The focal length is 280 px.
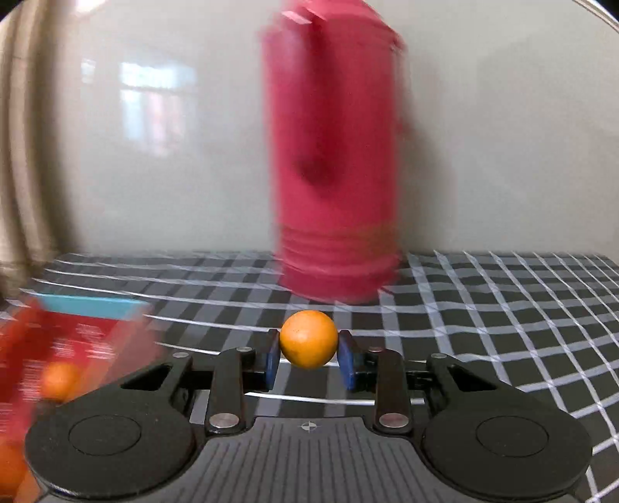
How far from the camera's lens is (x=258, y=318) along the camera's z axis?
0.280 meters

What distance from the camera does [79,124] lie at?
1.262 feet

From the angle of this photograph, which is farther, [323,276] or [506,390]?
[323,276]

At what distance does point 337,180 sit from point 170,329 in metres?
0.217

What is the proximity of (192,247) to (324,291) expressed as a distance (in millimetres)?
276

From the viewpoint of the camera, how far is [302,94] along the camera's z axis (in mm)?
199

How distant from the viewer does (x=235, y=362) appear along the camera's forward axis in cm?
8.6

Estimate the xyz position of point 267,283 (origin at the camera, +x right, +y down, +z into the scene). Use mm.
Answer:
(-48, 18, 342)

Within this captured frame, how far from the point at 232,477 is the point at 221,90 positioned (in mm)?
445

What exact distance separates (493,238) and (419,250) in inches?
5.08

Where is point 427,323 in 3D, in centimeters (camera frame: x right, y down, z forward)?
(11.2, 5.3, 25.5)

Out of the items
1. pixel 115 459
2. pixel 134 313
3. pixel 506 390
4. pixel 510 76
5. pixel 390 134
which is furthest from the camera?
pixel 510 76

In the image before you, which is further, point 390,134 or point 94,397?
point 390,134

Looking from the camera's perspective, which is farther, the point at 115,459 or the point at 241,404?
the point at 241,404

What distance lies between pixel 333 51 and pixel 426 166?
228 millimetres

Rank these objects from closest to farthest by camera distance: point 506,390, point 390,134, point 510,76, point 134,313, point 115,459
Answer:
point 115,459
point 506,390
point 134,313
point 390,134
point 510,76

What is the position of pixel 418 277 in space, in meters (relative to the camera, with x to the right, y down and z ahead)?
(0.132, 0.012, 0.332)

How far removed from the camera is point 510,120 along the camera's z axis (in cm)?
31.4

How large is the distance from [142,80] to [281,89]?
0.331m

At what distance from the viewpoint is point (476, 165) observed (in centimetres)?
35.3

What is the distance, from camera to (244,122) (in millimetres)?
371

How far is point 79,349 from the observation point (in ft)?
0.715

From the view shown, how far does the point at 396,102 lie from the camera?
25.2 centimetres
